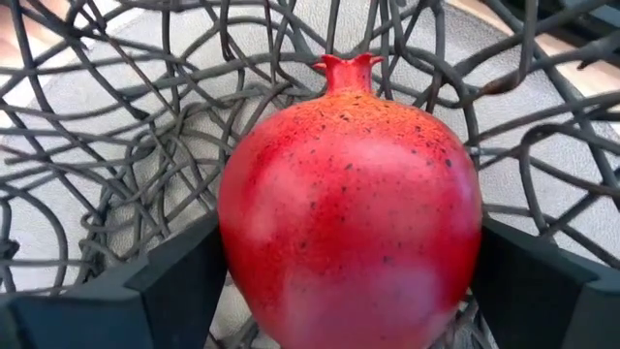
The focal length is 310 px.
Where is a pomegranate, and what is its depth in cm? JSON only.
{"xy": [351, 225], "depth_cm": 6.8}
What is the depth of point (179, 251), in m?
0.075
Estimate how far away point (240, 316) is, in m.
0.157
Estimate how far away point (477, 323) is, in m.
0.140
